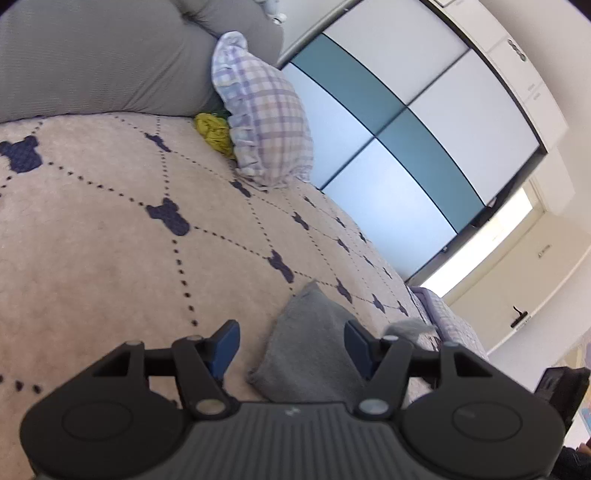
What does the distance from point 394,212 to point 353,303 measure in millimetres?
1278

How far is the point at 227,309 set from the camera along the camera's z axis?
0.275 metres

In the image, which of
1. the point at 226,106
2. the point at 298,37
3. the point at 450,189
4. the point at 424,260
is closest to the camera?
the point at 226,106

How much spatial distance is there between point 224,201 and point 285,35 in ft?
4.378

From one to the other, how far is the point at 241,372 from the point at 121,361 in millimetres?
169

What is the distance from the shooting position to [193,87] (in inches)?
21.62

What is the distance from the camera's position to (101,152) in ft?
0.916

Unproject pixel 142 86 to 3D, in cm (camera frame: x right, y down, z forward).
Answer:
(-26.7, -27.8, 38.5)

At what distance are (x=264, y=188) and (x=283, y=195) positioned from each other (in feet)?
0.390

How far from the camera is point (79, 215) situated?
7.76 inches

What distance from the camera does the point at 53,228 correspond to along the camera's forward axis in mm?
165

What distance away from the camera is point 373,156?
1632mm

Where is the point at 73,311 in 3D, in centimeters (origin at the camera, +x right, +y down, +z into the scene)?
(-15.1, 4.5, 14.0)

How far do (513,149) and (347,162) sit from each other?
4.065 feet

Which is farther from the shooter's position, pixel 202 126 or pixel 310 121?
pixel 310 121

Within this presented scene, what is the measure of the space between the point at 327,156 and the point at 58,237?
5.377 feet

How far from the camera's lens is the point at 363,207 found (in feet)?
5.687

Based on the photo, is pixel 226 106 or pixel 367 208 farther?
pixel 367 208

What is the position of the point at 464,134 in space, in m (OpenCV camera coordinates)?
(1.099, -0.708, 1.483)

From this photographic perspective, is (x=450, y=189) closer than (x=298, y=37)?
No

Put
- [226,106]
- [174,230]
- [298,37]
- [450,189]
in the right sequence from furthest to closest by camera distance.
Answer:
[450,189], [298,37], [226,106], [174,230]

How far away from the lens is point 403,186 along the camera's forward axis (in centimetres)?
165.7

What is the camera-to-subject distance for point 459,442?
40 mm
